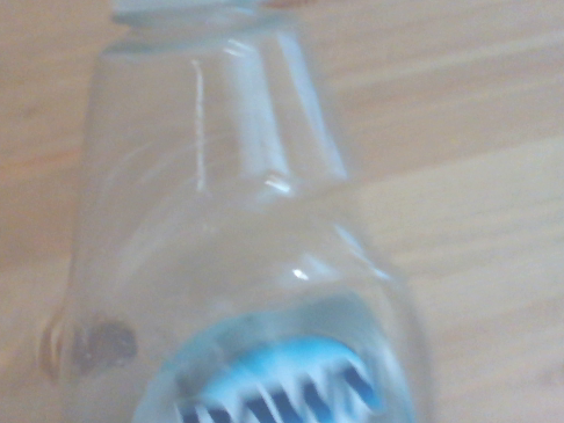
Pixel (486, 20) lies at roughly 36 cm from the camera.
The distance from the camera to pixel (503, 59) is 35 cm.
The vector from pixel (441, 35) to pixel (503, 59) has a length of 3 cm.
